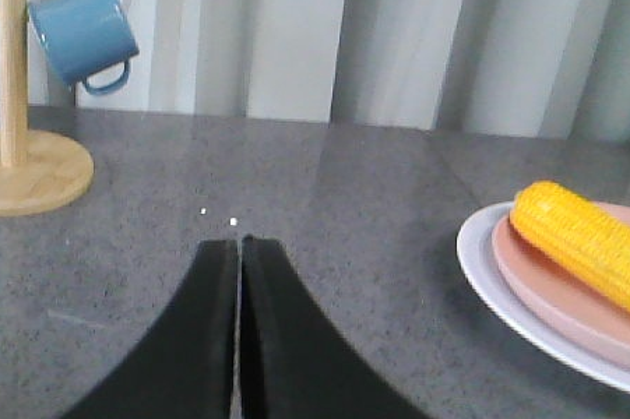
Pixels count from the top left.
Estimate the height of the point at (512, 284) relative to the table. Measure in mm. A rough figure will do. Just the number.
38
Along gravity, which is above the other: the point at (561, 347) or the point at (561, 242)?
point at (561, 242)
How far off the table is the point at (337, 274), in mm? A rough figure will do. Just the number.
0
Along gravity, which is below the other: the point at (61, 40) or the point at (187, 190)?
point at (187, 190)
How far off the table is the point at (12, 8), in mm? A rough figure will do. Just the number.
149
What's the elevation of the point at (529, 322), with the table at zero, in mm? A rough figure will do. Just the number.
35
